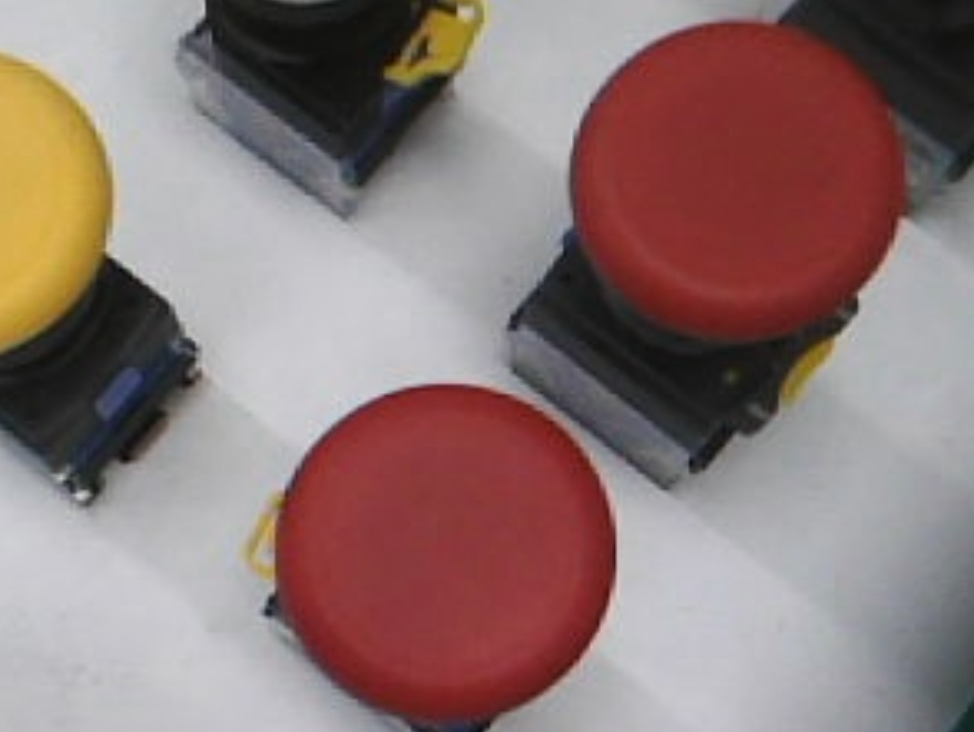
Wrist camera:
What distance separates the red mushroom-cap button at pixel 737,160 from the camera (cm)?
19 cm or so.
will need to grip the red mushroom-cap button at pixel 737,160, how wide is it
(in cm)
Somewhere near 4 cm.
